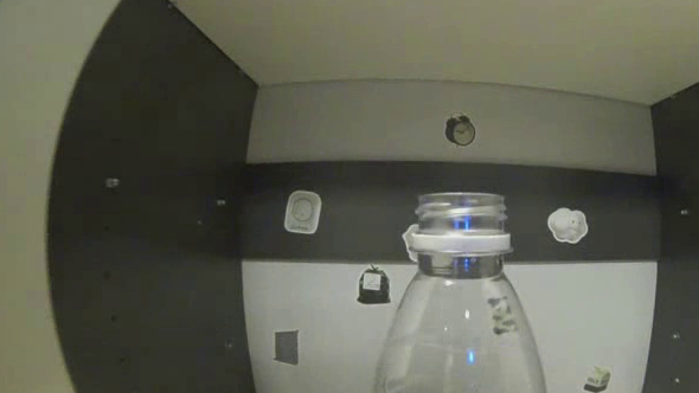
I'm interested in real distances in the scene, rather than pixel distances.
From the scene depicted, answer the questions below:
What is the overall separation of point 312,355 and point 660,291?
0.42 m

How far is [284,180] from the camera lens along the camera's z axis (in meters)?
0.42

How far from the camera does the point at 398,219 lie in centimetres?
39.2

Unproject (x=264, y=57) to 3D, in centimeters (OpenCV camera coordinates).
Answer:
(-9.7, -16.5, 37.0)

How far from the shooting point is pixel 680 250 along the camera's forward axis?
11.51 inches

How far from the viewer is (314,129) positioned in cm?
42.5

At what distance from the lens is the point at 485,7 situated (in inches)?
10.13

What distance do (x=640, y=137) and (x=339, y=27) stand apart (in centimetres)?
37.8

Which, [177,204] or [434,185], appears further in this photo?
[434,185]

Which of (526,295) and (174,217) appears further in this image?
(526,295)

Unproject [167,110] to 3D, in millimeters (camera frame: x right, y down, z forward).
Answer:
(-148, -79, 271)

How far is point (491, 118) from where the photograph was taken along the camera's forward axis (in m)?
0.40

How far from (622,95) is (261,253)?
0.47 metres

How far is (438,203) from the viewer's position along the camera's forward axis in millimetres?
114

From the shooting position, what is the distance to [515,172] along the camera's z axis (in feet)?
1.25

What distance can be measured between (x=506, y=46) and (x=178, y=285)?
14.74 inches

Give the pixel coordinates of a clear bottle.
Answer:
(460, 386)
